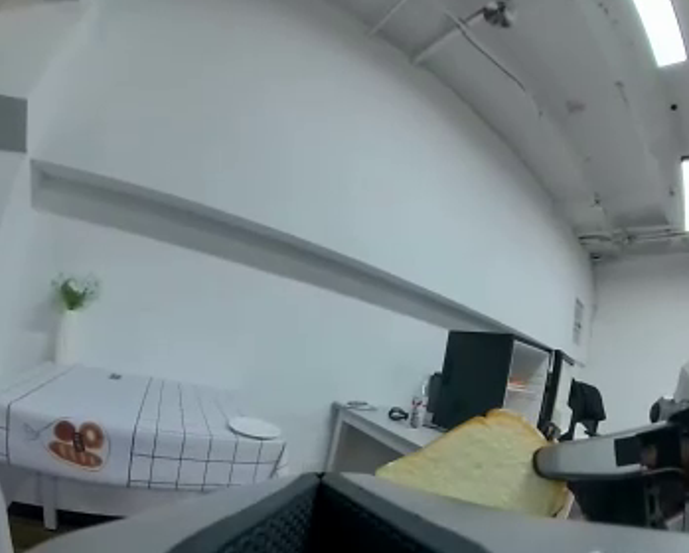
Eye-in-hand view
distance from the spot at <474, 364> to the spot at <283, 170>, in metres? Return JSON.
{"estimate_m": 1.18}

Can you tell me whether the spot at <352, 105> or the spot at <474, 364> is closer to the camera? Return JSON.
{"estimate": "spot at <474, 364>"}

Please compare the spot at <413, 60> and the spot at <279, 216> and say which is nearer to the camera. Return JSON.
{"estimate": "spot at <279, 216>"}

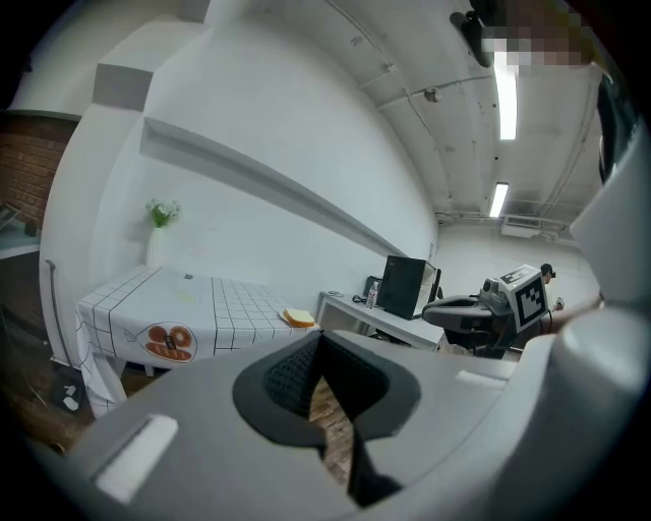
distance from the spot at <347, 251> to the spot at <408, 221>, in metres? Return JSON.
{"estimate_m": 1.37}

Can you tell me whether the spot at <396, 143> or the spot at <362, 187> is closer to the camera? Return JSON.
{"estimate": "spot at <362, 187>"}

Please compare the spot at <455, 192> and the spot at <291, 186> and say which is nearer to the camera. Return JSON.
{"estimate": "spot at <291, 186>"}

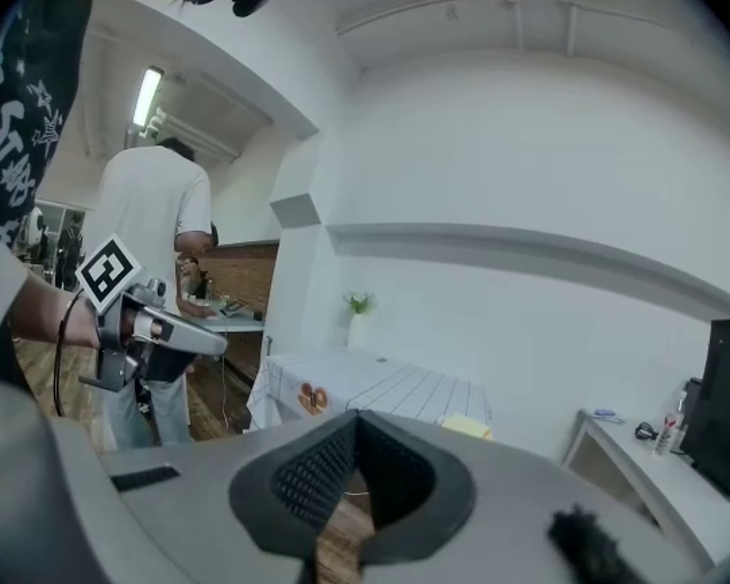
distance from the spot at <394, 320> to the spot at <273, 231>, in metres? Return JSON.
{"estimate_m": 1.32}

Can you tell me whether the spot at <508, 416> or the spot at <203, 375> is closer to the camera? Return JSON.
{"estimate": "spot at <508, 416>"}

Please compare the spot at <273, 231> and the spot at <239, 201> and say which is nearer to the camera. Return JSON.
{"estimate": "spot at <273, 231>"}

